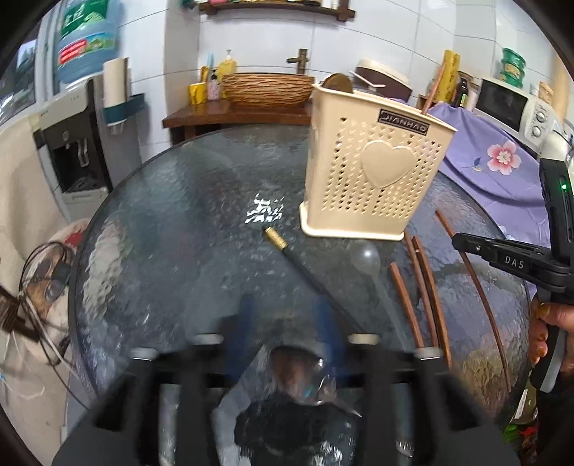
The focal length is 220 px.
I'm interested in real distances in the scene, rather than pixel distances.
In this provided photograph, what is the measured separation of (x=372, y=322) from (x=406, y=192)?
0.447ft

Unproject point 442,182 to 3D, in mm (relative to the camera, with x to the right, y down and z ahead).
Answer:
(377, -142, 423)

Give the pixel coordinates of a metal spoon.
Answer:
[297, 373]

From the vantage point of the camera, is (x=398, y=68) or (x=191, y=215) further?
(x=398, y=68)

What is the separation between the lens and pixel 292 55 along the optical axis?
2.720 feet

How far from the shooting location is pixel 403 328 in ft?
0.558

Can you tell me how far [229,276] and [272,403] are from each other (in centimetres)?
11.9

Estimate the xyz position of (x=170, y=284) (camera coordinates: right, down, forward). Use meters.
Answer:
(-0.110, 0.041, 0.185)

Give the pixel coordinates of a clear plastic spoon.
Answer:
[365,258]

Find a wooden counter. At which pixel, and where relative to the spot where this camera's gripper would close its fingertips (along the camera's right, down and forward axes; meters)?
(233, 114), offset (-0.186, -0.478, 0.536)

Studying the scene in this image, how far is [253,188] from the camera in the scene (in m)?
0.311

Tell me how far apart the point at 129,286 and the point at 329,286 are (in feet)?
0.649

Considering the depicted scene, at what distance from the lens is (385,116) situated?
0.146 meters

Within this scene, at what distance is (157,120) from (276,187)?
2.463ft

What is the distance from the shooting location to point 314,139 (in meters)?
0.190

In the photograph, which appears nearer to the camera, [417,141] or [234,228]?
[417,141]

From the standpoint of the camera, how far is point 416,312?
183mm

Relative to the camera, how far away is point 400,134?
0.156m

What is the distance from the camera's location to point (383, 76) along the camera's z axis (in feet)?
2.331

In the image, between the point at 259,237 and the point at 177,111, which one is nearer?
the point at 259,237

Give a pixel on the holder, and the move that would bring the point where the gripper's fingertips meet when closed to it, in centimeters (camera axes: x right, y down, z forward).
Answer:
(373, 172), offset (8.0, -9.9, 5.6)
